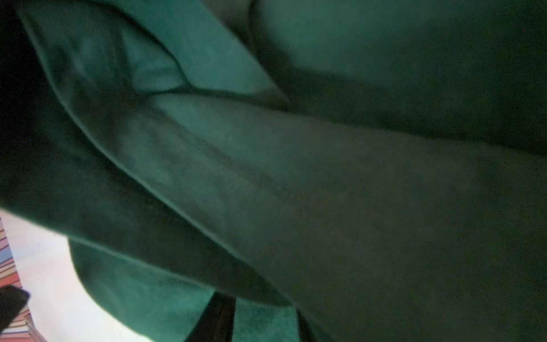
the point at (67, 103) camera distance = 2.6 in
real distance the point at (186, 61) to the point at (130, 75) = 0.9 in
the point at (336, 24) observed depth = 2.5 in
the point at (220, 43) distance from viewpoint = 2.6 in
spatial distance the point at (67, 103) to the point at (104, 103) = 0.4 in
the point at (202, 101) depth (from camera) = 2.9 in
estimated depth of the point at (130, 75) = 2.9 in
